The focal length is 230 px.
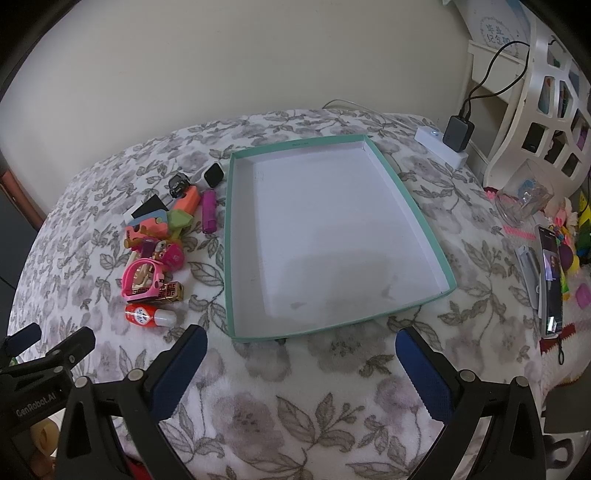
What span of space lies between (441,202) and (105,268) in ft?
1.778

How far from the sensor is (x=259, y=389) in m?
0.185

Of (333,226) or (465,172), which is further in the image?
(465,172)

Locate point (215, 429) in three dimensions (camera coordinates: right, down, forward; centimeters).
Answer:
(-8.1, 16.3, 16.3)

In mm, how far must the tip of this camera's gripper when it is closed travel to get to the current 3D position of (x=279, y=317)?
95

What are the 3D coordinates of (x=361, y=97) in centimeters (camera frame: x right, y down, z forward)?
(15.7, -40.9, 44.9)

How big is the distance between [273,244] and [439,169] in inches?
12.79

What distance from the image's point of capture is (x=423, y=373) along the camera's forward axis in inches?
2.94

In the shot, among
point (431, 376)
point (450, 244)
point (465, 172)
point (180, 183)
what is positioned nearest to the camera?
point (431, 376)

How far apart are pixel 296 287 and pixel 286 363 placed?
0.256 ft

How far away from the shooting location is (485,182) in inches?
12.37

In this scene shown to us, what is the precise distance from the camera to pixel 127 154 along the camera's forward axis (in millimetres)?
476

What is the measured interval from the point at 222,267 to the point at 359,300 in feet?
0.522

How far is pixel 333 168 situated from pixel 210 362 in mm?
311

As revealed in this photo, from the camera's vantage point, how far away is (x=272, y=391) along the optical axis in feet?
0.604

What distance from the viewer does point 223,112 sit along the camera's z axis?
479 mm

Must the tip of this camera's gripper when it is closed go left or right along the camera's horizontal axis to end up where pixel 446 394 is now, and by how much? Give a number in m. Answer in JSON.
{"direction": "right", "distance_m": 0.050}

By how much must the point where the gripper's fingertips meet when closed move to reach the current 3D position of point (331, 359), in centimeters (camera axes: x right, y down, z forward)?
(2.9, 5.7, 6.7)

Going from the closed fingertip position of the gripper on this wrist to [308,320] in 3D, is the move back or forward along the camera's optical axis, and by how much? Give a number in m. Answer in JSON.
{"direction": "forward", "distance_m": 0.087}

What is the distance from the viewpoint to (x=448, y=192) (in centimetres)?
30.0

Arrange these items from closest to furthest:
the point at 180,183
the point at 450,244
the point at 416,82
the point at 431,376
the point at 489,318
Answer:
the point at 431,376, the point at 489,318, the point at 450,244, the point at 180,183, the point at 416,82

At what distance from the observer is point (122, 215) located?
1.083 feet

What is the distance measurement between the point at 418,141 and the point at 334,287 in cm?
37.2

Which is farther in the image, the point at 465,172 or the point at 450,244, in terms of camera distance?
the point at 465,172

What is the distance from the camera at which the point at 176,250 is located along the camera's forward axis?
242mm

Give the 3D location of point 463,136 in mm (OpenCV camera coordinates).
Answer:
(293, -221, 280)

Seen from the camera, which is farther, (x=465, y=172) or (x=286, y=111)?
(x=286, y=111)
